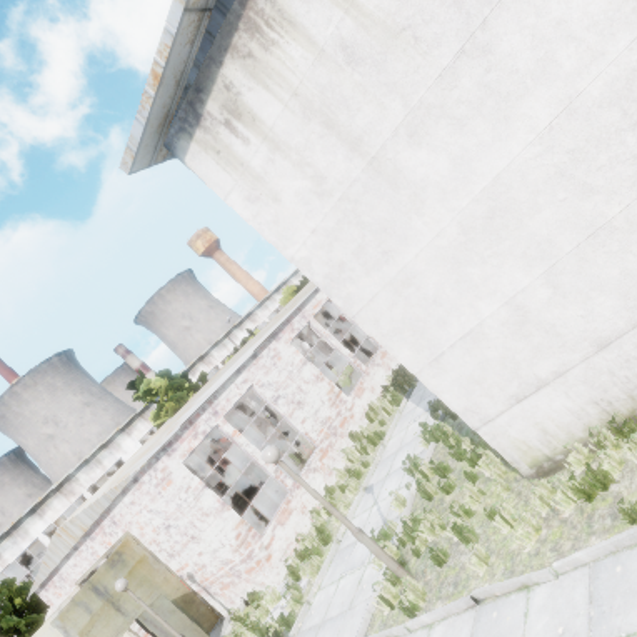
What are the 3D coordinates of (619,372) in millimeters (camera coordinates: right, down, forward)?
(4097, 726, 6960)

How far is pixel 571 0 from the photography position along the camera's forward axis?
5.03 meters

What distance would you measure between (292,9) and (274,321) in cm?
2026

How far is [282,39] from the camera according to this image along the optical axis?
6685 millimetres

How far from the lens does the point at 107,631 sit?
55.5ft

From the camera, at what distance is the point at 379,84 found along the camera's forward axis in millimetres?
6417

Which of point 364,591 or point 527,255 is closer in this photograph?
point 527,255

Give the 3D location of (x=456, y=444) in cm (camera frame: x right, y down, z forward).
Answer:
(305, 269, 1178)

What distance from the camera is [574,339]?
7006 mm

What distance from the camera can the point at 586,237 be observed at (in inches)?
245

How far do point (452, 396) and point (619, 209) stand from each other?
3.84 meters

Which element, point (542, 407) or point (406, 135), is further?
point (542, 407)

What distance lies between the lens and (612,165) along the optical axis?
18.6ft

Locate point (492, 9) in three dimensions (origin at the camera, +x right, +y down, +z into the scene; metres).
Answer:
(1.94, -3.46, 5.40)

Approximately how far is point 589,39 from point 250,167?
486cm

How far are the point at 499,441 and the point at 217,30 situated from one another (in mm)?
7363

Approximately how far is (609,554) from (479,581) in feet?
7.84

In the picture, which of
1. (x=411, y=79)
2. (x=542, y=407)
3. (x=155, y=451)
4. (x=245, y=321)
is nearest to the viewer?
(x=411, y=79)

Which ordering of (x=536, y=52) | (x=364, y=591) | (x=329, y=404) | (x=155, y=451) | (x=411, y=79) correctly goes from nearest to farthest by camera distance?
(x=536, y=52) < (x=411, y=79) < (x=364, y=591) < (x=155, y=451) < (x=329, y=404)

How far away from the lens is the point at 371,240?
7651mm

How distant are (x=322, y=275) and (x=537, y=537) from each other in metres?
4.87

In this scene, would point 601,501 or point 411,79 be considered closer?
point 411,79

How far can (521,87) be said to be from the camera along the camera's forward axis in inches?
224
